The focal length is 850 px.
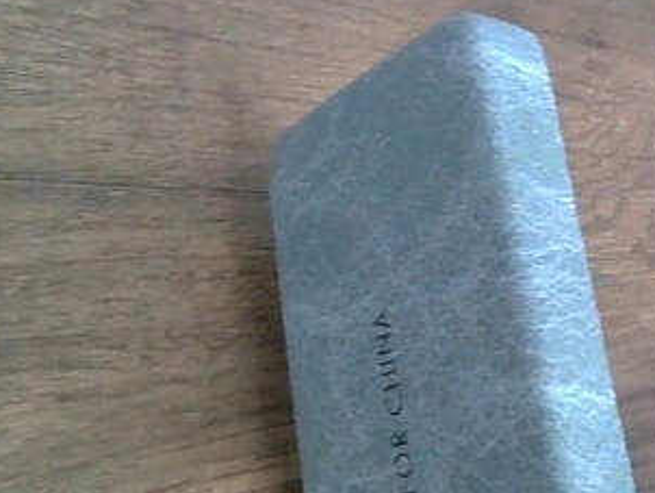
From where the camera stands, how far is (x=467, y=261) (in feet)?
0.438

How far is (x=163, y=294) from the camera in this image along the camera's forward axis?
0.614ft

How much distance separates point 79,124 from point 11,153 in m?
0.016

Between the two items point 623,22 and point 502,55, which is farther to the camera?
point 623,22

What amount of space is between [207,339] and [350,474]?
0.165 feet

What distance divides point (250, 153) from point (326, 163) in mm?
44

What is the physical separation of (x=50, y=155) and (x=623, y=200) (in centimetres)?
18.3

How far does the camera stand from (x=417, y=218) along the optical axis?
0.145m

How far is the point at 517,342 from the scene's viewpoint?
0.124 metres

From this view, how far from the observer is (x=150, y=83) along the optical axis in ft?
0.660

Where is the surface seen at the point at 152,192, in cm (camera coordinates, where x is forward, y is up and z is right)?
(19.3, 1.2, -3.7)

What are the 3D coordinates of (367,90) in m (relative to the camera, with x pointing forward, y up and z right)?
(0.159, 0.029, 0.008)

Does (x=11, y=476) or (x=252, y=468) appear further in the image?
(x=252, y=468)

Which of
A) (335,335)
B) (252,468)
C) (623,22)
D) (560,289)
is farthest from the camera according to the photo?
(623,22)

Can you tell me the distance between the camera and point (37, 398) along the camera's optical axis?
0.553ft

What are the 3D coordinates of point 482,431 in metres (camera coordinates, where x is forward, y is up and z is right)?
(0.128, -0.028, 0.024)

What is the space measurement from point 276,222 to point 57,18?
0.217 ft

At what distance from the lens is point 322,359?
0.164 m

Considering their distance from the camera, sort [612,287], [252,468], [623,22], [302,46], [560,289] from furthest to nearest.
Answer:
[623,22]
[612,287]
[302,46]
[252,468]
[560,289]

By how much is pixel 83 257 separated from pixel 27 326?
18 millimetres

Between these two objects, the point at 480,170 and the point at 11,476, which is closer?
the point at 480,170

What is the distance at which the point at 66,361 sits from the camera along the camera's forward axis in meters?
0.173

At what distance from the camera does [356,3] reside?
0.792 ft
